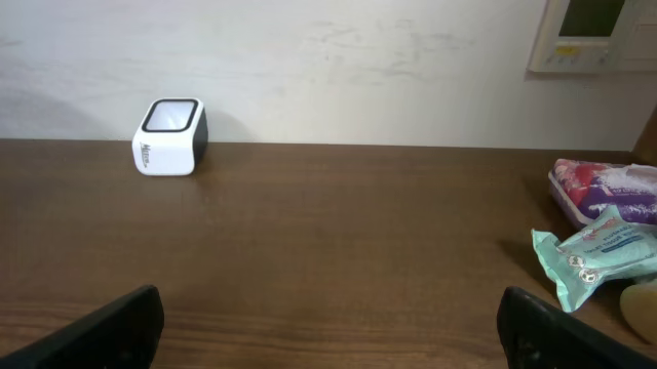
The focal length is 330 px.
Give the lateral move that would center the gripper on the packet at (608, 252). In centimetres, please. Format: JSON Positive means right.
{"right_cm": 25.9}
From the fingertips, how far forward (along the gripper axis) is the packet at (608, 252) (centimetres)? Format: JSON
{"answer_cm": 18.0}
